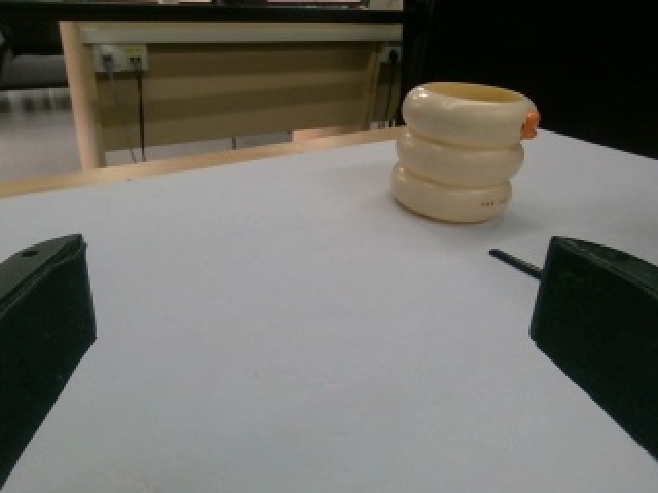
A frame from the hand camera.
The width across the cream ribbed holder works out to 0.097 m.
The distance from the camera to the cream ribbed holder comes out to 0.329 m.
